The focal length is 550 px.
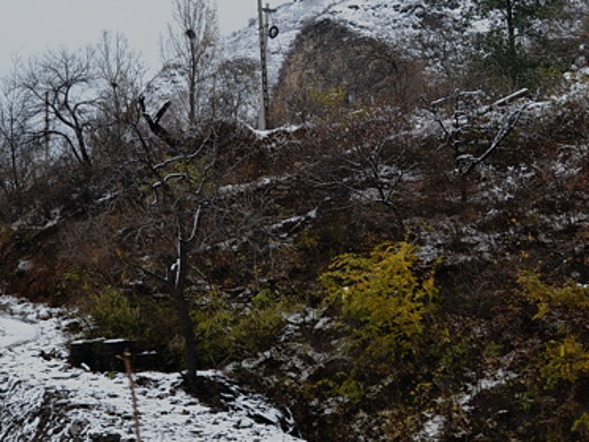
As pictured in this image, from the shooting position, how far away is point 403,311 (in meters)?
9.11

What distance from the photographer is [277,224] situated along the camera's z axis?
46.0 feet

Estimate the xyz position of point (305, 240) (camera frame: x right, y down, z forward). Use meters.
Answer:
(0.28, 0.49, 13.36)

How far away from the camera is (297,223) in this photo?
14112 mm

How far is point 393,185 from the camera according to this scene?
1310cm

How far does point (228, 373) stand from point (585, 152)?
30.9 feet

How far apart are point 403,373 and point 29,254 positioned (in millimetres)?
14638

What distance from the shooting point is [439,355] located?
30.3ft

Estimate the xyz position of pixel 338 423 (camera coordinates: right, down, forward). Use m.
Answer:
(0.72, 3.29, 8.79)

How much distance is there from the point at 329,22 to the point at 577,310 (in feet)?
117

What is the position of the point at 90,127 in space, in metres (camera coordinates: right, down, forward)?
(-8.26, -3.79, 23.24)

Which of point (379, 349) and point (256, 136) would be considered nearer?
point (379, 349)

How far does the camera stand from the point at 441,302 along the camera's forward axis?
10.3m

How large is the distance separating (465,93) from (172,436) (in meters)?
10.7

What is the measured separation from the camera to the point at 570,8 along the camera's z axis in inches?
801

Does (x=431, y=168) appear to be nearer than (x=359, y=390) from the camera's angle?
No

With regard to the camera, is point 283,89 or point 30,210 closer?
point 30,210

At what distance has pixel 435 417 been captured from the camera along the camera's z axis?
27.3ft

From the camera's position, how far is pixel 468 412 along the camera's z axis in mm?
8196

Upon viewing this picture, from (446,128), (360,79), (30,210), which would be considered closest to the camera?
(446,128)

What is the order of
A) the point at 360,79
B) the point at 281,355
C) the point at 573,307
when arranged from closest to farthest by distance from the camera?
the point at 573,307, the point at 281,355, the point at 360,79

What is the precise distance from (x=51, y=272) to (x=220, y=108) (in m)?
8.76

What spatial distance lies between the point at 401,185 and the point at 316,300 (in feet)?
13.5
